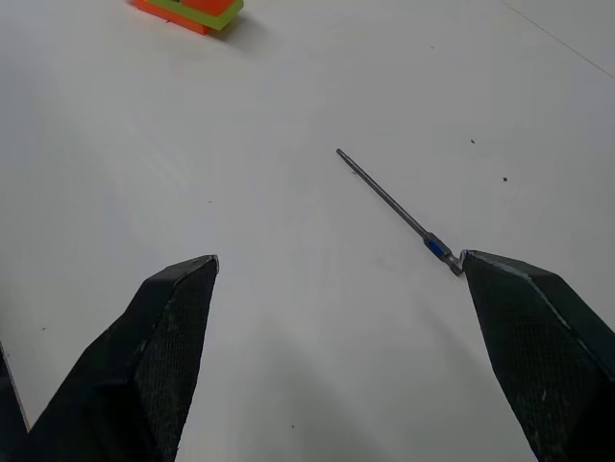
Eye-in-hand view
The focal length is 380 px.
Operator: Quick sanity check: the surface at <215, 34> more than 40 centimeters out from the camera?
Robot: No
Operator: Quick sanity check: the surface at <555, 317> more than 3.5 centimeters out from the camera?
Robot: Yes
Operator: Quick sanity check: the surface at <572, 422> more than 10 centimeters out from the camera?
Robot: No
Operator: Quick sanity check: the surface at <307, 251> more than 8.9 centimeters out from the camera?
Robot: Yes
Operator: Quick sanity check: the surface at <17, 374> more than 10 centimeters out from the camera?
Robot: Yes
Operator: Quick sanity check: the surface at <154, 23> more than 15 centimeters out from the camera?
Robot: Yes
